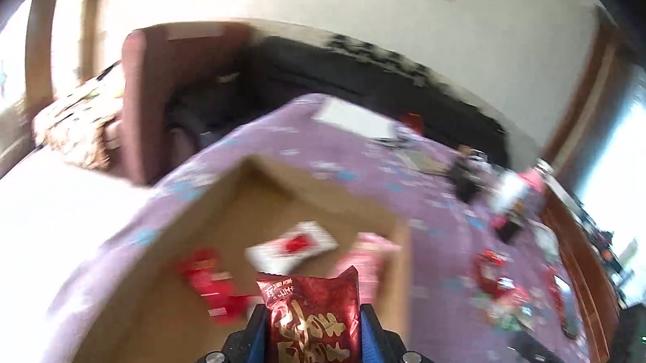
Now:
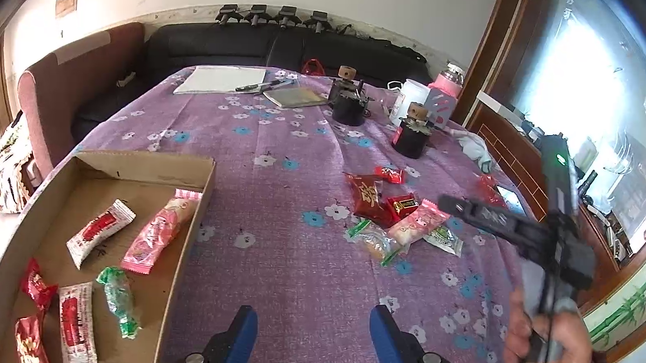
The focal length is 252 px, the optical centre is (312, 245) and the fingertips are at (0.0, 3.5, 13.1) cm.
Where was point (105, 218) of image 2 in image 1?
[302, 238]
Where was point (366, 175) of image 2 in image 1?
[483, 256]
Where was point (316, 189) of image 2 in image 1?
[451, 259]
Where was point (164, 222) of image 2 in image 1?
[375, 263]
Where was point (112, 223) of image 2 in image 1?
[314, 245]
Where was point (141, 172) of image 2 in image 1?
[327, 202]
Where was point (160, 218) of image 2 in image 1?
[369, 257]
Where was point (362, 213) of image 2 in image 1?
[481, 287]
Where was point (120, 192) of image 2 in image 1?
[298, 212]
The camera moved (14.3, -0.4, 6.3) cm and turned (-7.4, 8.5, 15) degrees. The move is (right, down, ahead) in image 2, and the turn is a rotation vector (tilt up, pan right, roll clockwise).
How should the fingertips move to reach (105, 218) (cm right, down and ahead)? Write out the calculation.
Match in image 1: (302, 238)
Lens distortion: too large to triangulate
Depth ≈ 17.8 cm
Right of the camera ≈ -19.7 cm
Down from the camera ≈ -2.6 cm
From the fingertips = (right, down, depth) − fingertips = (-19.7, -2.6, 17.8) − (0.0, 3.5, 13.1) = (-19.7, -6.1, 4.7) cm
Is that point where the fingertips would close? no
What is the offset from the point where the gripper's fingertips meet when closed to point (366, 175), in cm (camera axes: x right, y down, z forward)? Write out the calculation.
Match in image 1: (483, 256)
Lens distortion: too large to triangulate
Depth ≈ 30.4 cm
Right of the camera ≈ 6.7 cm
Down from the camera ≈ -8.8 cm
From the fingertips = (right, down, depth) − fingertips = (6.7, -8.8, 30.4) − (0.0, 3.5, 13.1) = (6.7, -12.3, 17.3) cm
Is that point where the fingertips would close? no
